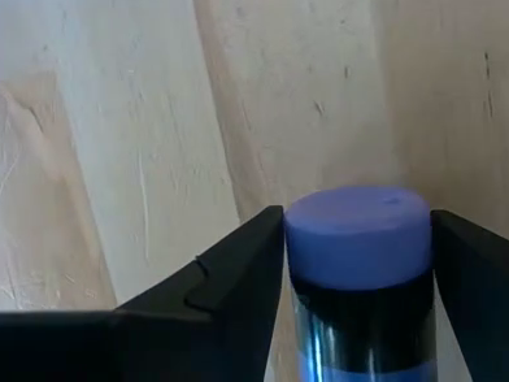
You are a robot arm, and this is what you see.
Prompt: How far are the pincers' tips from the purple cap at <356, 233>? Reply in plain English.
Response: Distance from the fingertips to the purple cap at <356, 233>: 2.4 centimetres.

